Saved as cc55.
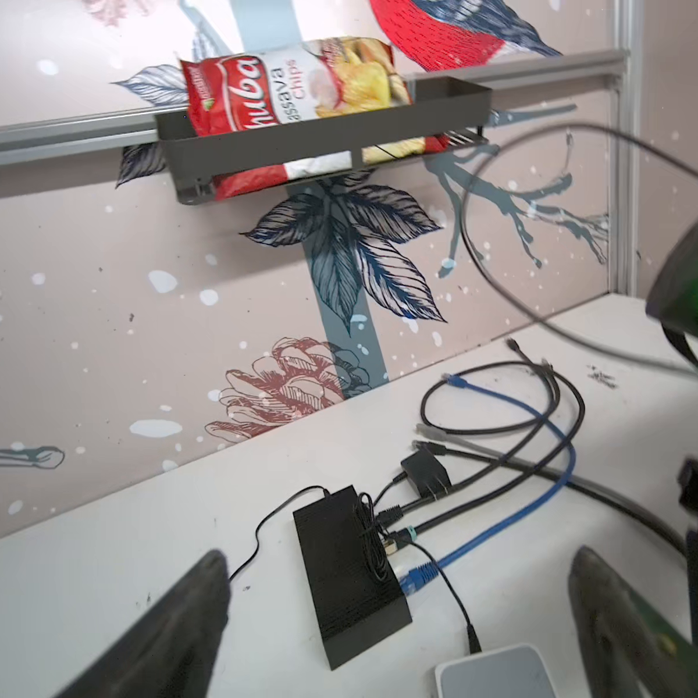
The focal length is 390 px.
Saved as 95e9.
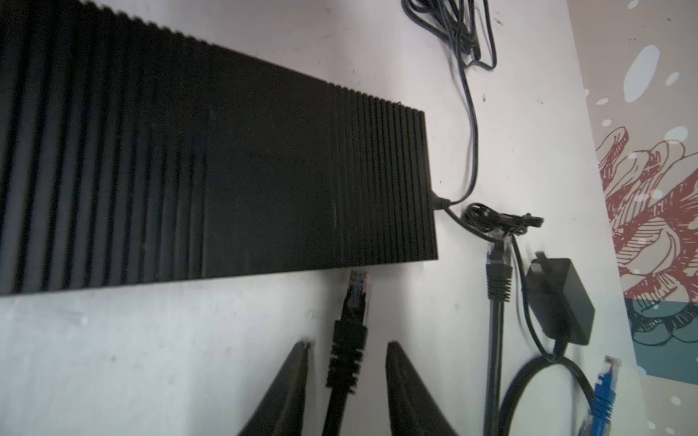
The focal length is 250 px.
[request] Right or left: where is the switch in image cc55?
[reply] right
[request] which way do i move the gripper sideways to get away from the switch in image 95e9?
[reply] right
